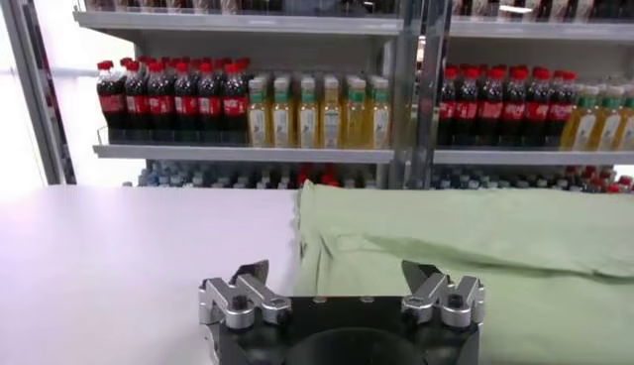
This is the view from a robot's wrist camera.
Depth reading at the spot at pixel <351, 203>? A rough figure will do.
~0.41 meters
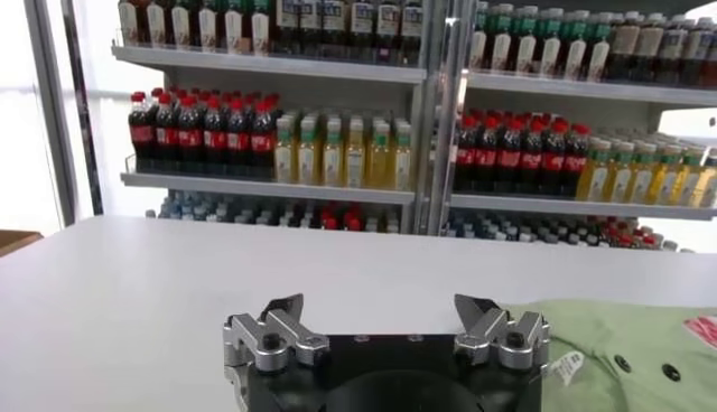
Depth reading at the spot at pixel <586, 190>? A rough figure will do.
~1.18 meters
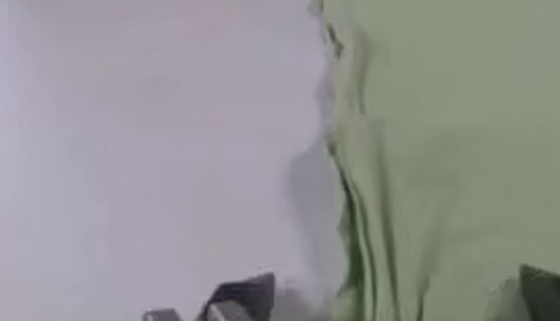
Depth reading at the spot at pixel <368, 34>? A rough figure will do.
~0.43 meters
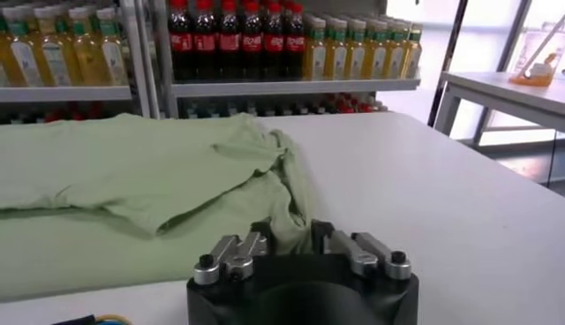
Depth reading at the spot at pixel <357, 174>? A rough figure will do.
~0.28 meters
